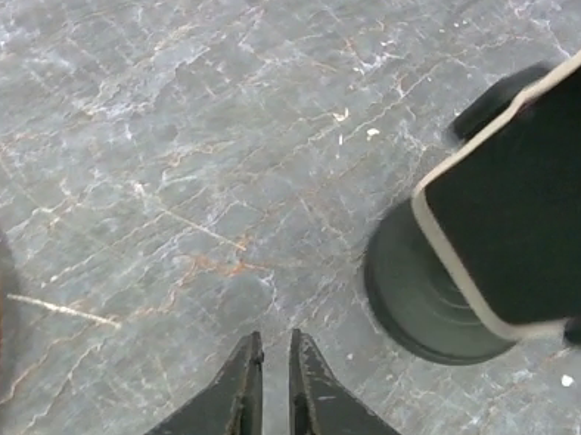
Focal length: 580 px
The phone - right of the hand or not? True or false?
True
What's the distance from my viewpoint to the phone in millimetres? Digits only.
197
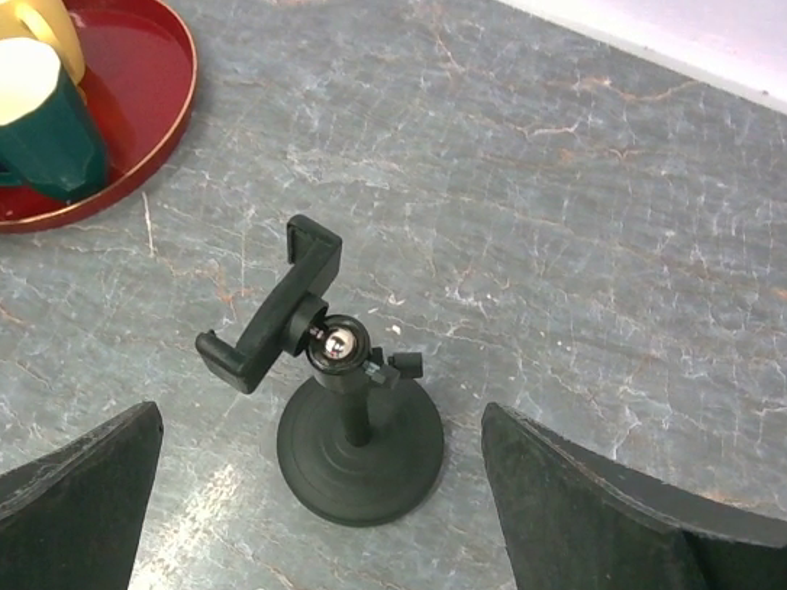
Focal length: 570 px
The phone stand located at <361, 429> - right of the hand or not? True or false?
True
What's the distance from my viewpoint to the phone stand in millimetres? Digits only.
350
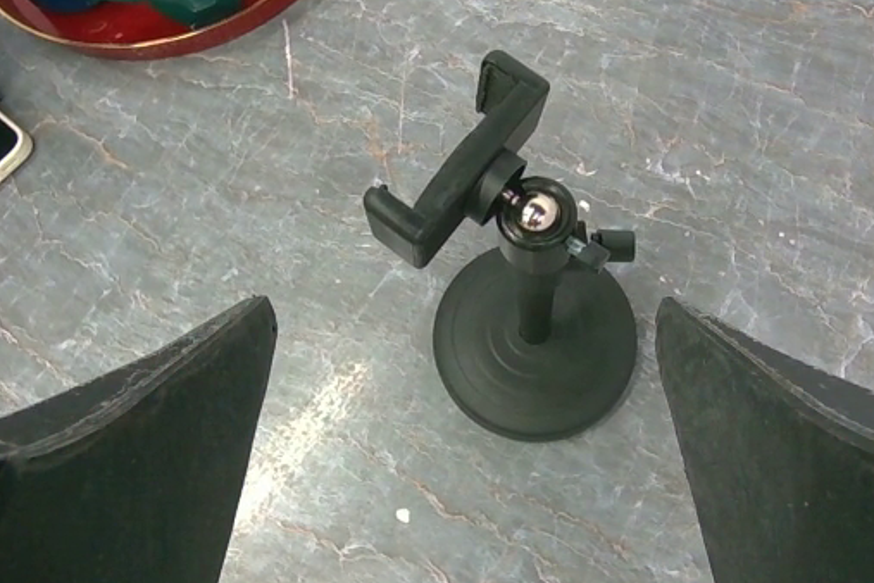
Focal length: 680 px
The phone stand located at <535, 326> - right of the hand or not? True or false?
True
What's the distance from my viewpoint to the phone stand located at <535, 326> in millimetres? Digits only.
335
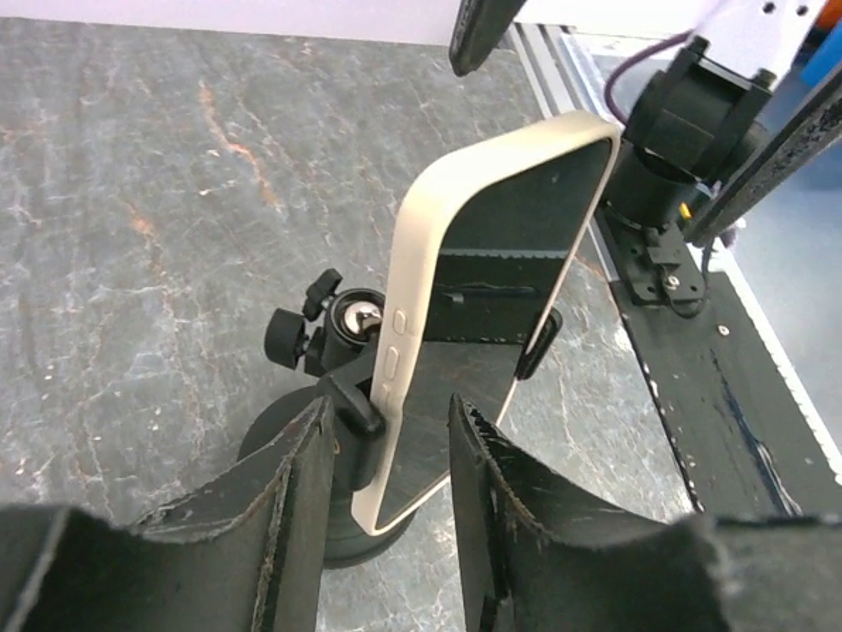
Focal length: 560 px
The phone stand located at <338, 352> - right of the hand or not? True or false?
False
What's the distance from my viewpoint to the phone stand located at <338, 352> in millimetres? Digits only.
175
